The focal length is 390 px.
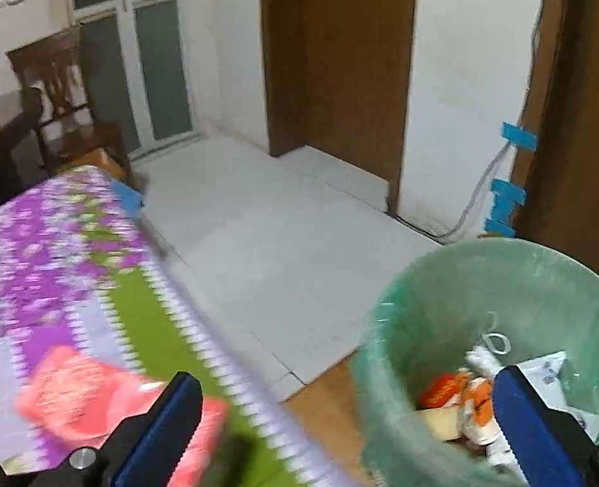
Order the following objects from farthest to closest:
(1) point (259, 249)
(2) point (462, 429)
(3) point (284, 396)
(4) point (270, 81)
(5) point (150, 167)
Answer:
1. (5) point (150, 167)
2. (4) point (270, 81)
3. (1) point (259, 249)
4. (3) point (284, 396)
5. (2) point (462, 429)

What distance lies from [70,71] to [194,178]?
0.94 m

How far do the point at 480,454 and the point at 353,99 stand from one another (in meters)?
1.75

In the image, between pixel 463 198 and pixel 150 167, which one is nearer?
pixel 463 198

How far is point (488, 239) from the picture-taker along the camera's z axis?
342 mm

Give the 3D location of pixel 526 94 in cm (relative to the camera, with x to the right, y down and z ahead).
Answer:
(64.0, -45.3, 94.0)

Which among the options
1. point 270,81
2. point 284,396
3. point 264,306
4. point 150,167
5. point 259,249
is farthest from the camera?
point 150,167

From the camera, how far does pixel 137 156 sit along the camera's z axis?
7.527ft

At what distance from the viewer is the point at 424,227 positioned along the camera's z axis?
1.51 m

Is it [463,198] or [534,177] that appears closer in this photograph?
[534,177]

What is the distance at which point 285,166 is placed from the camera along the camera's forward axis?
207.6 cm

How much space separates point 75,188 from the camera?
0.47 metres

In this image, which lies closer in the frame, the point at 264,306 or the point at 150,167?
the point at 264,306

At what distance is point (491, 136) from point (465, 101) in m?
0.14

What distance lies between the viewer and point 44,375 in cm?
18.8

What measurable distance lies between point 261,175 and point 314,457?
189.3 centimetres

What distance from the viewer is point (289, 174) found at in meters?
1.99

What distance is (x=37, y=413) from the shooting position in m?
0.17

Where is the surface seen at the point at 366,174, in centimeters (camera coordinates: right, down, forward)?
(33.3, -35.4, 194.7)

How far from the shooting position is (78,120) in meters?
1.83

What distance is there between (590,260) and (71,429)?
5.068 feet

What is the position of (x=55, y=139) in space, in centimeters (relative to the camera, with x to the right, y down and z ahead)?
(-133.6, -57.6, 176.7)

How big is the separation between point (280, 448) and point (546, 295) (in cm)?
30.6
